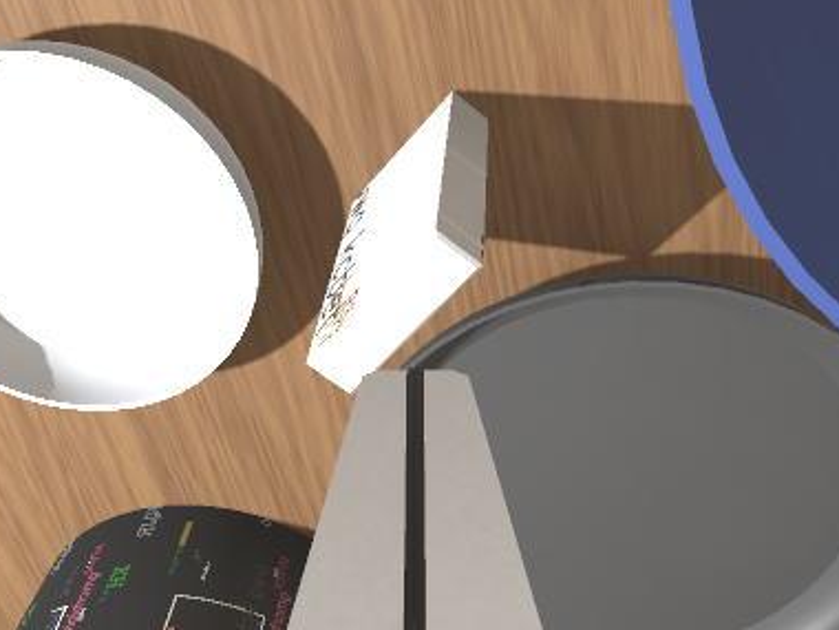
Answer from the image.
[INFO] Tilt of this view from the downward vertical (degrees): 34°
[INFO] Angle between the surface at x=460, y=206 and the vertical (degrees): 0°
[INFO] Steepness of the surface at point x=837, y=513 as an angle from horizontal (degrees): 0°
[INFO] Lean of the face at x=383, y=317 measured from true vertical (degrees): 90°
